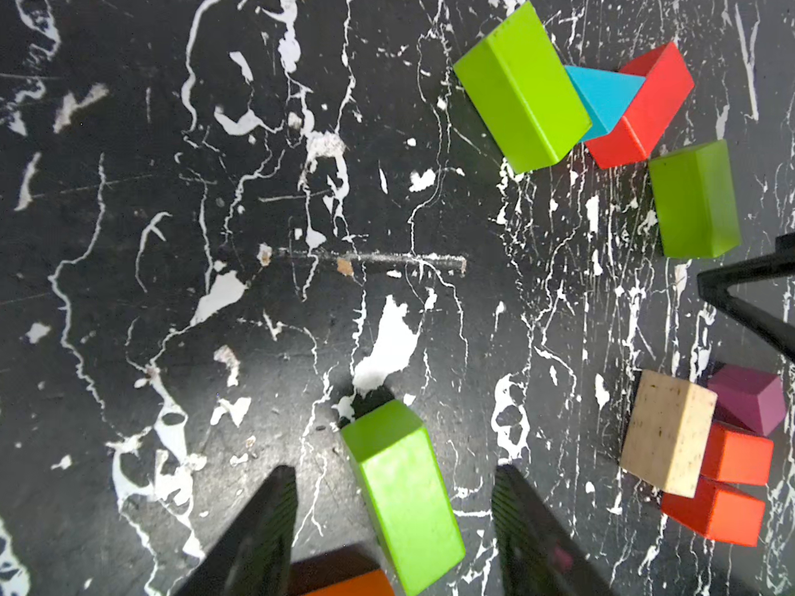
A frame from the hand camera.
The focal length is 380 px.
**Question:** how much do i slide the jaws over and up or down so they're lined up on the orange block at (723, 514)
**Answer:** Before approaching the orange block at (723, 514), the arm must first move 198 millimeters right and 139 millimeters down.

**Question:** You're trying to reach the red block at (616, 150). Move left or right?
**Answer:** With respect to the fingers, the red block at (616, 150) is located on the right.

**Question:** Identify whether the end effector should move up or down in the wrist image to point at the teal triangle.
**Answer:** In this camera frame, the fingers aim at the teal triangle once they move up.

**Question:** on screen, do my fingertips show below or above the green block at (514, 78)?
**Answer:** The fingertips appear below the green block at (514, 78) in the 2D image.

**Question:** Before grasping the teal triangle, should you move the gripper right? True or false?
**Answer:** True.

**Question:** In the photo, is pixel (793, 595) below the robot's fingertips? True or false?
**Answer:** True.

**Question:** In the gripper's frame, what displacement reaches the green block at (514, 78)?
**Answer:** The TCP reaches the green block at (514, 78) after a tool-frame translation of 49 millimeters right, 83 millimeters up and 115 millimeters forward.

